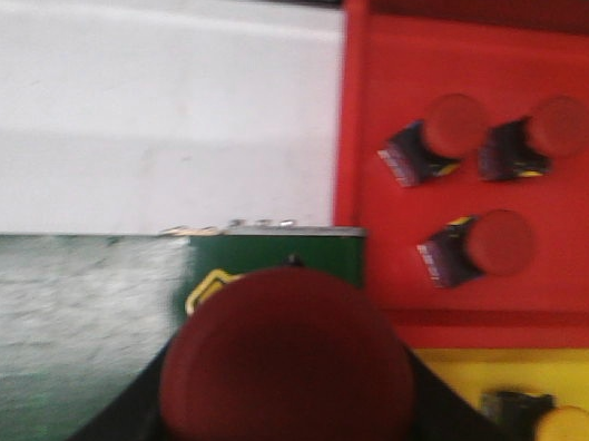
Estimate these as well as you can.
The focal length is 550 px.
Measured from the camera, the farther of point <123, 344> and point <492, 326> is point <492, 326>.
Depth comparison of point <550, 134> and point <393, 41>: the farther is point <393, 41>.
Going straight from point <109, 145> to point <393, 41> covers 8 inches.
Of point <187, 54> and point <75, 352>, the shallower in depth is point <75, 352>.
The distance from the camera to point <109, 145> comes out to 14 inches.
